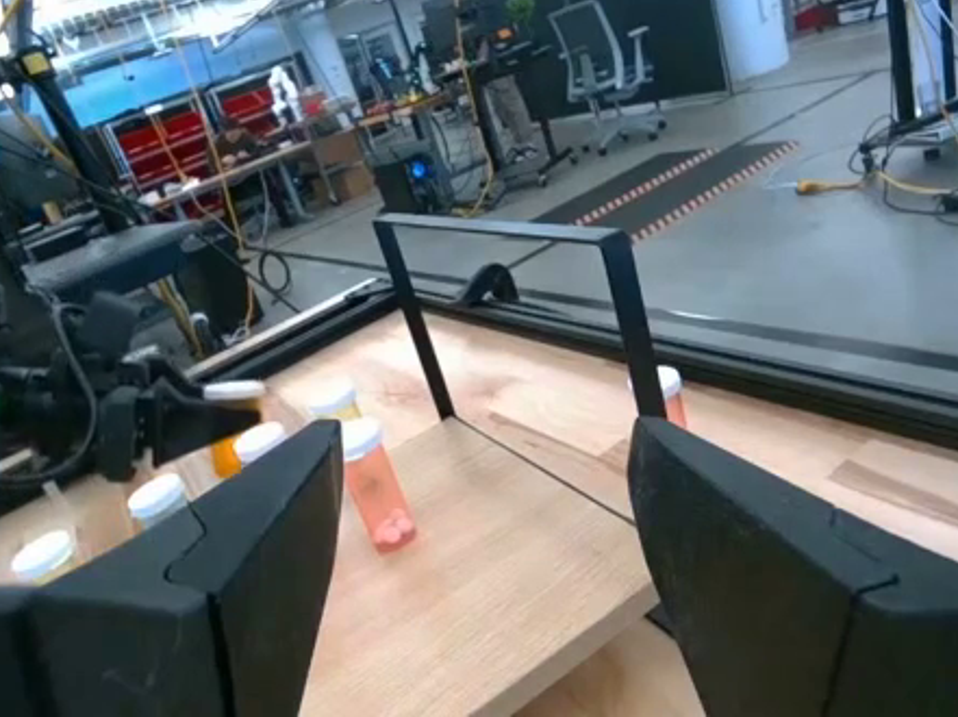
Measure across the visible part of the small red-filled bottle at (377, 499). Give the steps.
Actual size ≈ 7.0 cm
Endpoints: (350, 421), (395, 548)
Size in pixels = √((395 - 350)² + (548 - 421)²) = 135 px
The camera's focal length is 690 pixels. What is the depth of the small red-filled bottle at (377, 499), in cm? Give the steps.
Distance = focal length · actual size / size in pixels = 690 · 7.0 / 135 = 35.8 cm
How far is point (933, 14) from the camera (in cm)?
231.7
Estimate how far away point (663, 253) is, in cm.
258.7
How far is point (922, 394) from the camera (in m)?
0.354
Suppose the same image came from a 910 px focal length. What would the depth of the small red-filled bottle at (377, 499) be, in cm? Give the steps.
Distance = focal length · actual size / size in pixels = 910 · 7.0 / 135 = 47.2 cm
